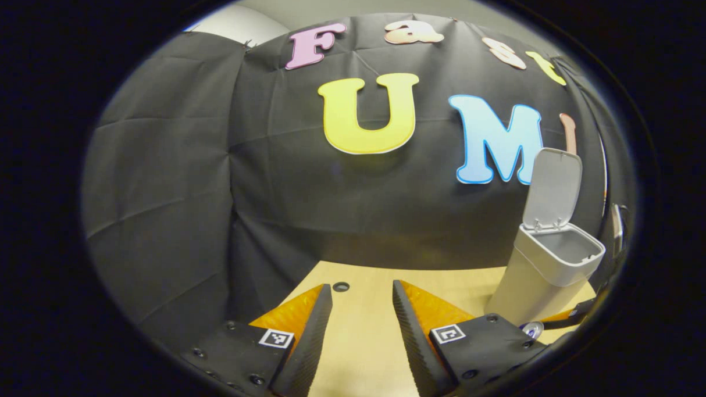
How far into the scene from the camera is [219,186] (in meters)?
0.73

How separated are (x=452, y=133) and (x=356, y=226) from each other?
19.00 inches

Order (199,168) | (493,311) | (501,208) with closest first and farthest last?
(493,311), (501,208), (199,168)

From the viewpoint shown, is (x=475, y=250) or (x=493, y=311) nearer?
(x=493, y=311)

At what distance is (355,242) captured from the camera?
67.6 cm

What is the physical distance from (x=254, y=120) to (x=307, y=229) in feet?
1.99

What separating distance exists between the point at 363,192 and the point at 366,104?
348 mm

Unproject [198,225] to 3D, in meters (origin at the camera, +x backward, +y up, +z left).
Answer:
(-0.595, -0.128, 0.679)

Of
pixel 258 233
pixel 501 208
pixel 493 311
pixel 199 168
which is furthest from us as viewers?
pixel 258 233

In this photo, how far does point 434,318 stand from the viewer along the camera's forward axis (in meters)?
0.08

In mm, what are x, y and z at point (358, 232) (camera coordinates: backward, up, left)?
(-660, -140, -20)

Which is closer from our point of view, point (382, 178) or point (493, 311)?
point (493, 311)

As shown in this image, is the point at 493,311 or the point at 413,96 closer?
the point at 493,311

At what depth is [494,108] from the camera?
1.369 ft

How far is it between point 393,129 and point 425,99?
16.9cm

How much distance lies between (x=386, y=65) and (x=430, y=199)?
57.0 cm

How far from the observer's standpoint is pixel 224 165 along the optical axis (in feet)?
2.48

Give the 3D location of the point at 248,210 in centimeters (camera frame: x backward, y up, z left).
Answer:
(-79.3, -6.3, 50.6)

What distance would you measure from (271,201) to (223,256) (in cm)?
42.9

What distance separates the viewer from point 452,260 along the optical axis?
1.895 ft

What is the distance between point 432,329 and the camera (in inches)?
2.41

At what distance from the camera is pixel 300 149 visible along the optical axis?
65.2 cm

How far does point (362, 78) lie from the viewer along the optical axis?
543 mm
